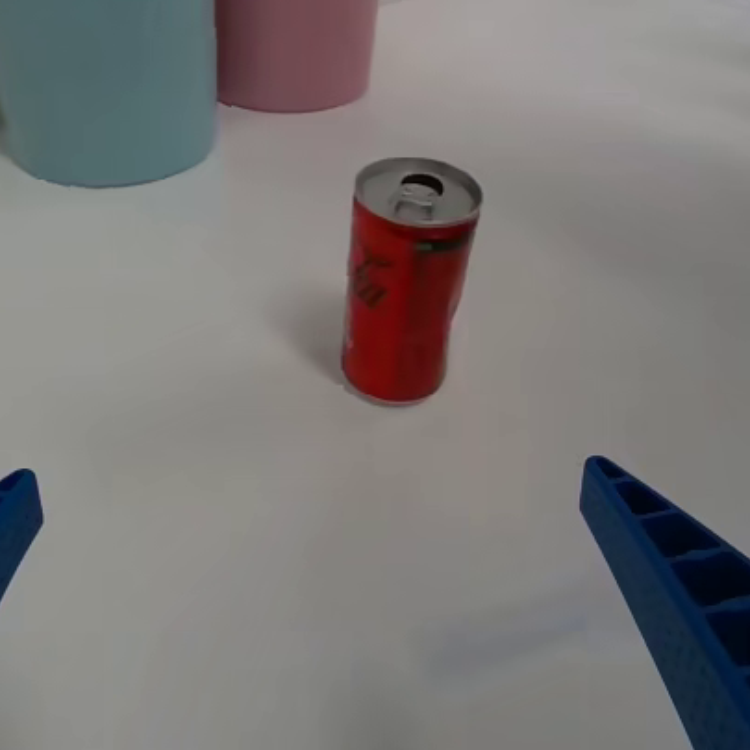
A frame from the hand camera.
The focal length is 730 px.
1. Does the width of the can @ (412, 282) exceed 26 mm?
Yep
2. Report the longest visible dimension of the can @ (412, 282). Use millimetres. Roughly is fine. Use a full sentence.
Judging from the image, the can @ (412, 282) is about 112 mm long.
3. Give me the range from the camera to the can @ (412, 282). Use millimetres. Roughly is fine. Use a full sentence.
The distance from the camera to the can @ (412, 282) is 292 mm.
